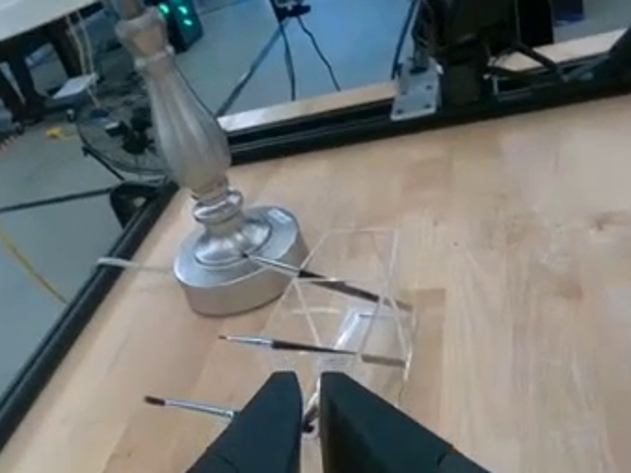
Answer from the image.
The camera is 32 centimetres above the tabletop.
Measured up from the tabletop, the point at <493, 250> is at 0 centimetres.
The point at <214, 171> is 11 centimetres above the tabletop.
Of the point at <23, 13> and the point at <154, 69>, the point at <23, 13> is higher.
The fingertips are 24 centimetres off the tabletop.
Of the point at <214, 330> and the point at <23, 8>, the point at <214, 330> is lower.
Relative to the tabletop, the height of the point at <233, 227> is 6 centimetres.
